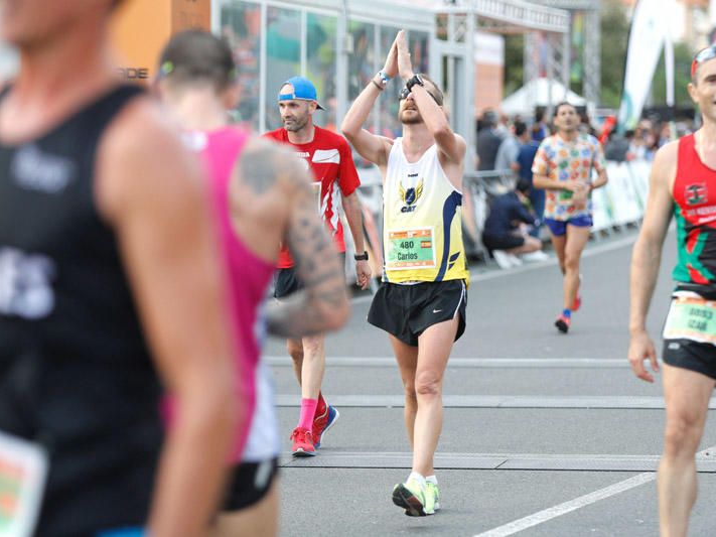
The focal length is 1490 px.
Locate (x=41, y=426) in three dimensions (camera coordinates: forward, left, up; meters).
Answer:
(2.32, 0.49, -0.25)

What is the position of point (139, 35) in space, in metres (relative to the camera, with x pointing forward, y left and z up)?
(15.05, 2.21, 2.35)

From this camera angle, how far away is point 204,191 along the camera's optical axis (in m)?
2.27

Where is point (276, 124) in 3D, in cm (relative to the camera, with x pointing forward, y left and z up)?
(1743, 95, 168)

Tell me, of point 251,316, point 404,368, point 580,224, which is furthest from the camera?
point 580,224

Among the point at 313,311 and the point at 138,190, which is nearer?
the point at 138,190

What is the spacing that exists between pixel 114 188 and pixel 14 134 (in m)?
0.26

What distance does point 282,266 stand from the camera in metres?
8.75

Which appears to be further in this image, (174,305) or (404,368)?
(404,368)

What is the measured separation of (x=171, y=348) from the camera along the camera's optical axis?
7.37 feet

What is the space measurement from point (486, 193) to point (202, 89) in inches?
729

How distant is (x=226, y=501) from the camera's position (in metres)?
3.43

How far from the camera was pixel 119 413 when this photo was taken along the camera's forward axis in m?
2.34

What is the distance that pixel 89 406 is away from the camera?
2313mm

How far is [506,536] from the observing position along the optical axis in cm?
642

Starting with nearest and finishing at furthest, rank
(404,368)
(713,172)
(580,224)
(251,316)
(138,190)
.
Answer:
(138,190) < (251,316) < (713,172) < (404,368) < (580,224)

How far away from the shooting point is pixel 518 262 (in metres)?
21.1

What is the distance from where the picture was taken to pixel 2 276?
2.30 m

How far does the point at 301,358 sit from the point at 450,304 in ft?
6.53

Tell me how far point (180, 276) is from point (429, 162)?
16.3ft

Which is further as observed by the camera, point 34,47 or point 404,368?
point 404,368

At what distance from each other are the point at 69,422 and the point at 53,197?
1.15 ft

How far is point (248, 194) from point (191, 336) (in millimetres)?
1183
